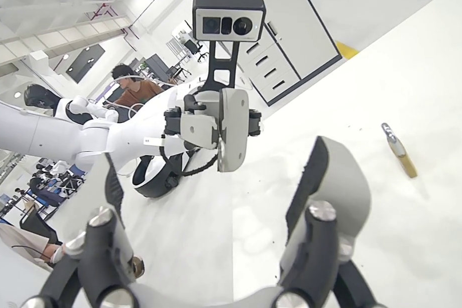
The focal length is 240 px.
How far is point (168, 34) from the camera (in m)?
5.890
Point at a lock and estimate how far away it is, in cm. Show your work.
Pixel: (397, 151)
Opposite edges: (382, 122), (415, 177)
Apparent size = √((415 − 382)² + (177 − 122)²) = 64 px
True size ≈ 6.9 cm
Distance from the camera = focal length × true size ÷ apparent size = 240 × 6.9 ÷ 64 = 25.9 cm
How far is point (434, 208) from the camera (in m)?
0.214
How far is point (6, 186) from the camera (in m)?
4.535
